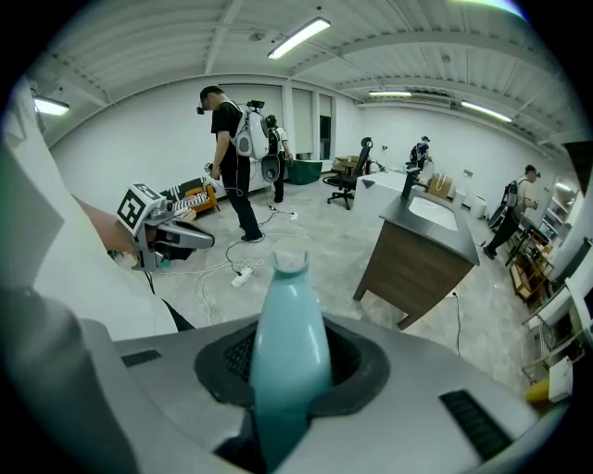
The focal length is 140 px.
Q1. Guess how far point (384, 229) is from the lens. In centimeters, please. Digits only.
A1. 60.0

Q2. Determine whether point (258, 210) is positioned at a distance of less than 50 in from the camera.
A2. Nope

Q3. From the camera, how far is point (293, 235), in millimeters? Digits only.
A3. 1734

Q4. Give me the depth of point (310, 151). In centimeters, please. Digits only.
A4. 379.9

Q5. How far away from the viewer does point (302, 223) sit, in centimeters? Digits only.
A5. 195.0

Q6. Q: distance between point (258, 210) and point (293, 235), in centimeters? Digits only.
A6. 99.5

